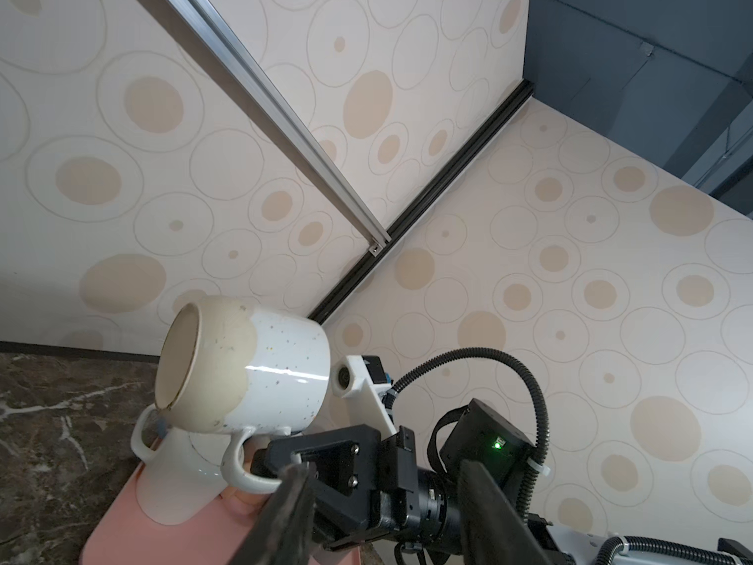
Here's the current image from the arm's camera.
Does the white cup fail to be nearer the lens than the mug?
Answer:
yes
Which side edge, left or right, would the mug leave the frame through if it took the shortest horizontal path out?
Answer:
left
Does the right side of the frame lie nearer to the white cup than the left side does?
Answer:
no
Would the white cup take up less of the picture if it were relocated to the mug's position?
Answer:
no
